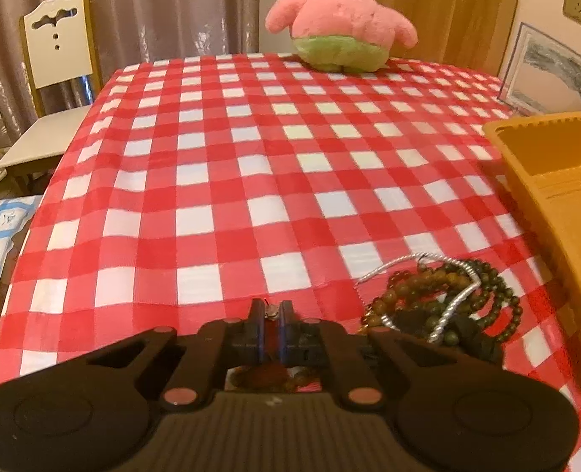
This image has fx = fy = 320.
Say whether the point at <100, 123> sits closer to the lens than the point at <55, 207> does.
No

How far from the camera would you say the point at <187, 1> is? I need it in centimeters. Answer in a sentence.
In this image, the depth of the point at <187, 1> is roughly 97.3 cm.

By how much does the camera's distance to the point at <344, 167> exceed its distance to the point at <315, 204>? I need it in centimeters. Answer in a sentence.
Behind the point at <315, 204>, at a greater camera distance, sits the point at <344, 167>, by 3.7 cm.

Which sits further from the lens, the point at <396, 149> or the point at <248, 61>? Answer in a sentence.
Of the pair the point at <248, 61> and the point at <396, 149>, the one farther out is the point at <248, 61>.

